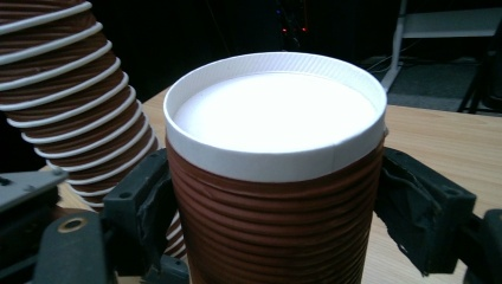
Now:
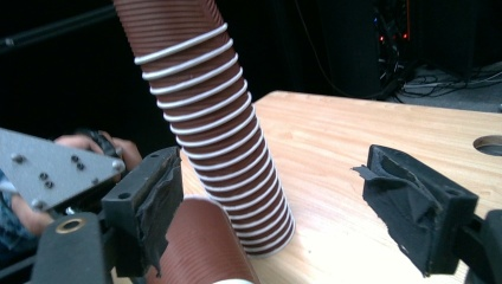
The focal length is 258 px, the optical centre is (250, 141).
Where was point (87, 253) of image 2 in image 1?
on the gripper
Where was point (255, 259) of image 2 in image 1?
hidden
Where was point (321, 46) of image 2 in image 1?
[229, 34]
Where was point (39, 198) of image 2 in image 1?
out of view
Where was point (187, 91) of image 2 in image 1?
[35, 89]
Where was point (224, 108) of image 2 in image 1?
[95, 109]
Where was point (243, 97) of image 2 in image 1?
[123, 94]
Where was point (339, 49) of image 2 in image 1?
[246, 38]
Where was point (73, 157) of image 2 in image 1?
out of view
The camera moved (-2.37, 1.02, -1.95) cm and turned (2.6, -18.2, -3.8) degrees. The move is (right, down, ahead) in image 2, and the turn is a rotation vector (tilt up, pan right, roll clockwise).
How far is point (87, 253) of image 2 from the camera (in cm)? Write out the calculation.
In image 1: it moves with the camera, so can't triangulate
Estimated depth ≈ 5.1 cm
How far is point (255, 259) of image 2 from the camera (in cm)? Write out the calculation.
In image 1: hidden, so can't triangulate
Estimated depth ≈ 32.0 cm
